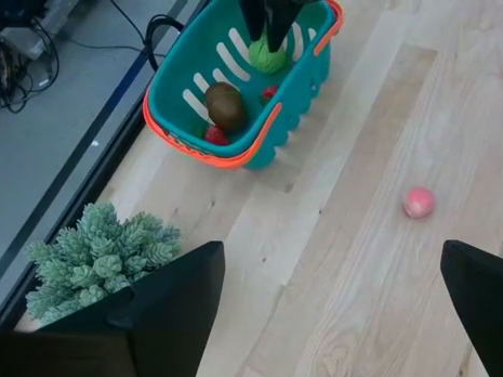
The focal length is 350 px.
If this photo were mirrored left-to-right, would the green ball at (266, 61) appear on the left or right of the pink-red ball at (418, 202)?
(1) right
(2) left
1
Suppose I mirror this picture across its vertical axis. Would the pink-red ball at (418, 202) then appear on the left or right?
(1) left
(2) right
1
